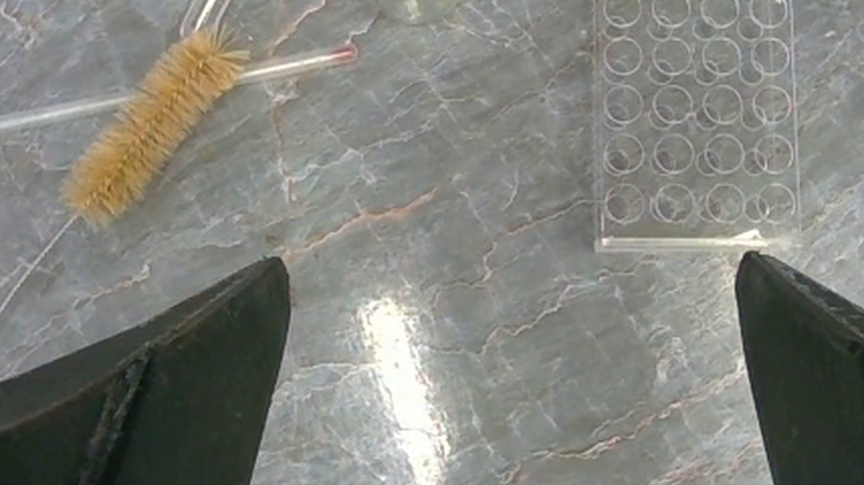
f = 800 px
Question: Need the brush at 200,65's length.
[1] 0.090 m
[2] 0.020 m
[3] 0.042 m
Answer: 1

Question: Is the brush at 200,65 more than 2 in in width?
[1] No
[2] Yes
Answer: 1

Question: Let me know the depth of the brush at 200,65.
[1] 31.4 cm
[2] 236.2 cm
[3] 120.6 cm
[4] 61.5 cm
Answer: 1

